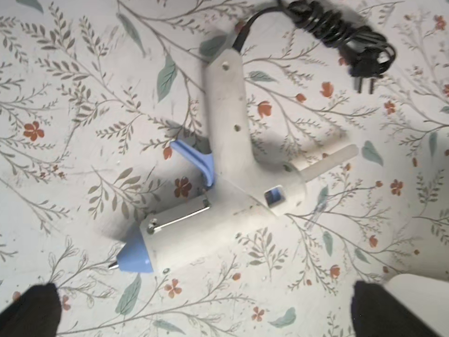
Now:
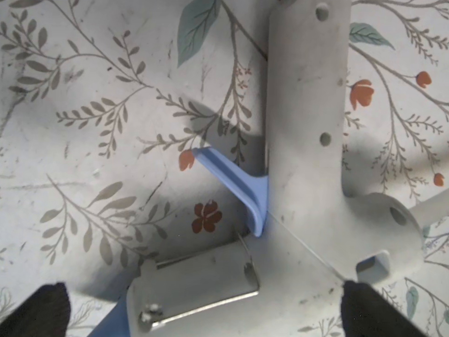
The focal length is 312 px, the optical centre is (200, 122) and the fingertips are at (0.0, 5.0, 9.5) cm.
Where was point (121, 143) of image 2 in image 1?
[131, 145]
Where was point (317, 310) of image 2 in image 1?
[245, 219]
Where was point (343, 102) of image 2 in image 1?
[248, 111]
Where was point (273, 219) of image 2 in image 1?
[217, 175]
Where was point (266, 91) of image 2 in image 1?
[208, 111]
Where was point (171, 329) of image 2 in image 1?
[165, 231]
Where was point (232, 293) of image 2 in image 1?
[196, 211]
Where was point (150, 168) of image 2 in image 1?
[147, 159]
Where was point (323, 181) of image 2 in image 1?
[239, 150]
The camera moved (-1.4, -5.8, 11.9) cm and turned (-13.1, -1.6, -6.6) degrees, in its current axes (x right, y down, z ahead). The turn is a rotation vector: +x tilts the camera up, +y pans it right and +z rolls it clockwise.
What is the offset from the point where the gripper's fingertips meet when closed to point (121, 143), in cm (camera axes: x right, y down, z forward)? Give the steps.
In image 1: (131, 145)
Lens distortion: small
With the camera's turn undone = (131, 145) rotated by (13.1, 1.6, 6.6) degrees = (141, 66)
Shift in y = 66 - 143 = -77 px
Pixels from centre = 66 - 122 = -56 px
Depth = (focal length * move down - pixels from centre * move ahead) / shift = (312 * (-5.8) - (-56) * 11.9) / (-77) = (-1809.6 - (-666.4)) / (-77) = -1143.2 / (-77) = 14.8 cm
Right of the camera = (x - centre x) * depth / focal length = (121 - 200) * 14.8 / 312 = -3.7 cm
Down from the camera = (y - centre y) * depth / focal length = (143 - 122) * 14.8 / 312 = 1.0 cm
Offset = (right, down, depth) - fingertips = (-3.7, 1.0, 14.8) - (0.0, 5.0, 9.5) = (-3.7, -4.0, 5.3) cm
Would closing now pinch that exact spot? no
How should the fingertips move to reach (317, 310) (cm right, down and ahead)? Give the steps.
In image 1: (245, 219)
Lens distortion: small
With the camera's turn undone = (245, 219) rotated by (13.1, 1.6, 6.6) degrees = (245, 150)
Shift in y = 150 - 310 = -160 px
Pixels from centre = 150 - 122 = 28 px
Depth = (focal length * move down - pixels from centre * move ahead) / shift = (312 * (-5.8) - 28 * 11.9) / (-160) = (-1809.6 - 333.2) / (-160) = -2142.8 / (-160) = 13.4 cm
Right of the camera ~ 5.0 cm
Down from the camera ~ 7.6 cm
Offset = (right, down, depth) - fingertips = (5.0, 7.6, 13.4) - (0.0, 5.0, 9.5) = (5.0, 2.6, 3.9) cm
Would closing now pinch that exact spot? no
